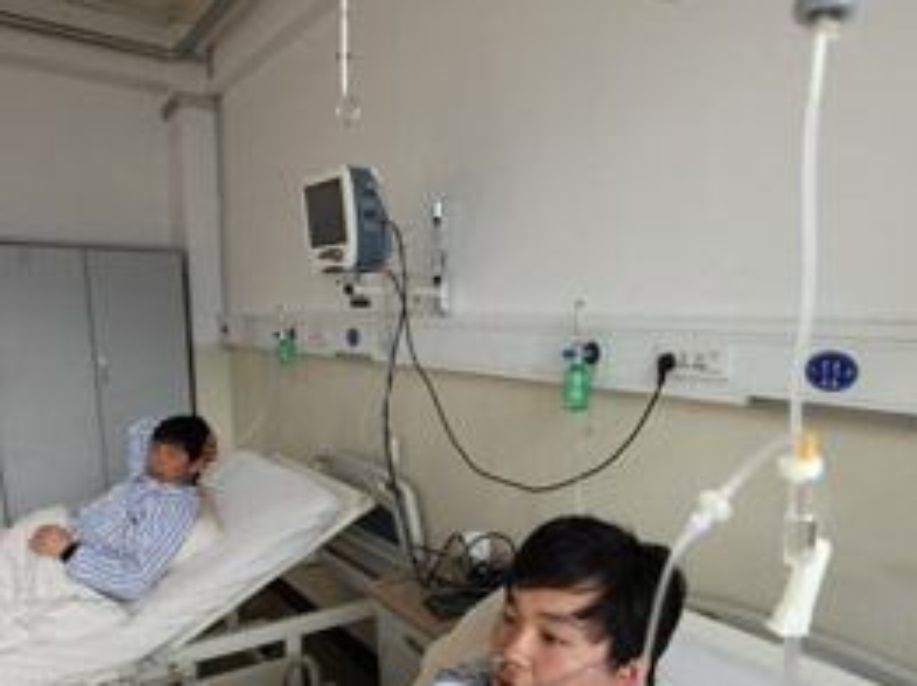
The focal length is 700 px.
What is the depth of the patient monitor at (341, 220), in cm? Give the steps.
Edge pixels: (346, 165), (346, 274)
Actual span ≈ 34.4 cm
Apparent span = 274 - 165 = 109 px
Depth = focal length · actual span / apparent span = 700 · 34.4 / 109 = 220.9 cm
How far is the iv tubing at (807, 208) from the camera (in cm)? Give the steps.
Edge pixels: (823, 20), (793, 450)
Actual span ≈ 29.6 cm
Apparent span = √((823 - 793)² + (450 - 20)²) = 431 px
Depth = focal length · actual span / apparent span = 700 · 29.6 / 431 = 48.1 cm
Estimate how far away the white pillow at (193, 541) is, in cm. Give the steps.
Edge pixels: (209, 502), (170, 572)
Actual span ≈ 26.4 cm
Apparent span = √((209 - 170)² + (572 - 502)²) = 80 px
Depth = focal length · actual span / apparent span = 700 · 26.4 / 80 = 231.0 cm
